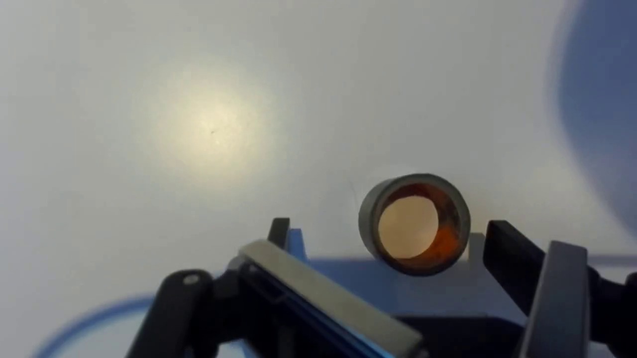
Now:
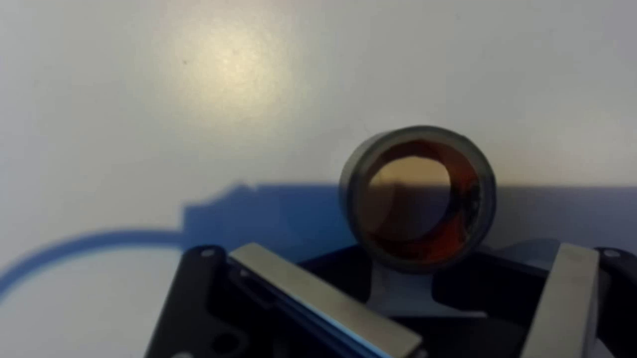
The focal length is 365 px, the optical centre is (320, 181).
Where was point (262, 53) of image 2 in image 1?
[270, 126]
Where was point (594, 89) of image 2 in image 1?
[499, 136]
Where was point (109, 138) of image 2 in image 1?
[162, 192]
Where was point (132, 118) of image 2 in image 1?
[178, 176]
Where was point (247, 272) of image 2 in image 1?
on the gripper
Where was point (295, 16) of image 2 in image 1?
[292, 100]
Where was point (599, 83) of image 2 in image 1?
[501, 132]
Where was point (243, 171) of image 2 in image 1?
[260, 209]
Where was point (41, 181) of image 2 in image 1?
[109, 228]
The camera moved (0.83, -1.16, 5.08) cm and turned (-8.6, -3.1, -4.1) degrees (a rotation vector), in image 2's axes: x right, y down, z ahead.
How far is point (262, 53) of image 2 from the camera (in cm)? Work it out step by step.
Match in image 1: (270, 126)
Lens distortion: small
With the camera's turn undone = (270, 126) rotated by (8.6, 3.1, 4.1) degrees = (295, 66)
Disparity in x = 295 − 262 = 33 px
Pixels from centre = 295 − 320 = -25 px
Depth = (focal length × move right − pixels from centre × move ahead) / disparity = (365 × 0.83 − (-25) × 5.08) / 33 = (302.95 − (-127)) / 33 = 429.95 / 33 = 13.0 cm
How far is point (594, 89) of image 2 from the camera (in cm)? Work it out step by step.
Match in image 1: (499, 136)
Lens distortion: small
With the camera's turn undone = (499, 136) rotated by (8.6, 3.1, 4.1) degrees = (535, 91)
Disparity in x = 535 − 594 = -59 px
Pixels from centre = 535 − 320 = 215 px
Depth = (focal length × move right − pixels from centre × move ahead) / disparity = (365 × 0.83 − 215 × 5.08) / (-59) = (302.95 − 1092.2) / (-59) = -789.25 / (-59) = 13.4 cm
